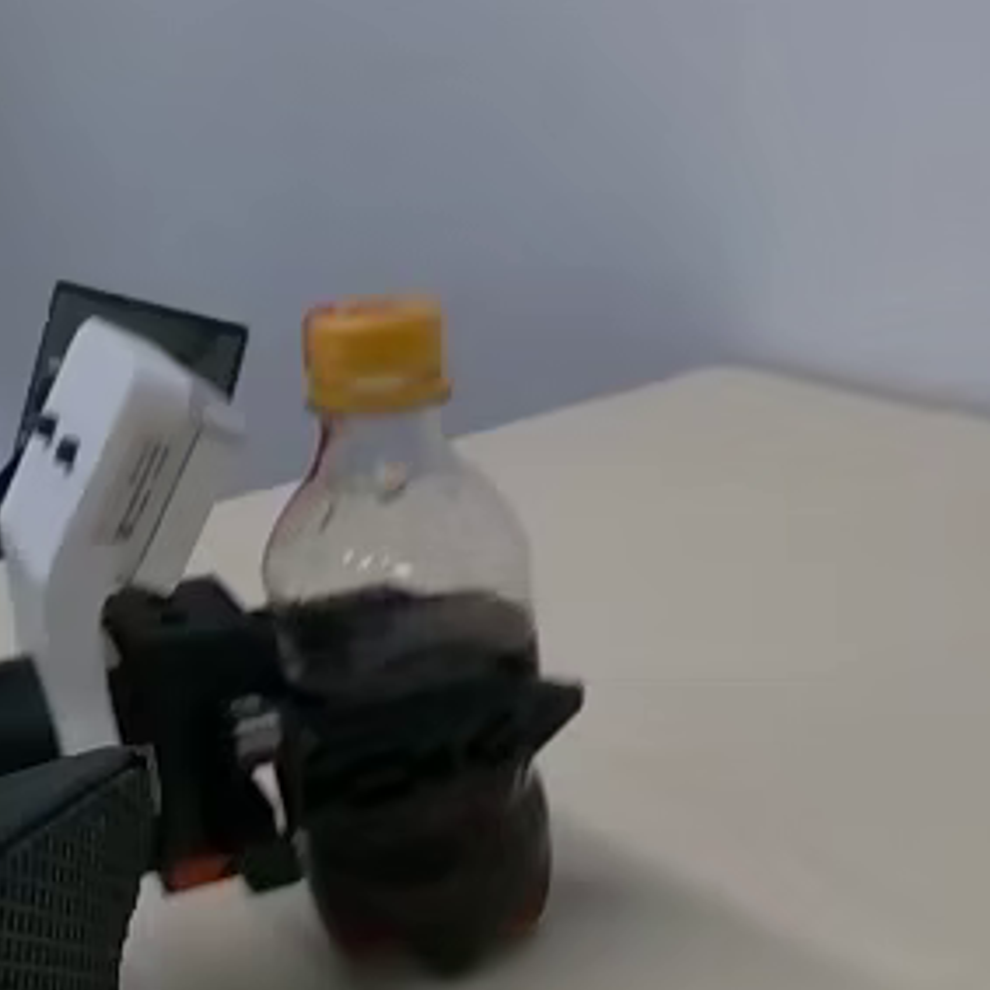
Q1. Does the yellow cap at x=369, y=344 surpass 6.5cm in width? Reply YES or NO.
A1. NO

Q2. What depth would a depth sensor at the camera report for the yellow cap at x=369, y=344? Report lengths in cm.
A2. 31.0cm

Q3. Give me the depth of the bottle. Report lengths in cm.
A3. 31.0cm

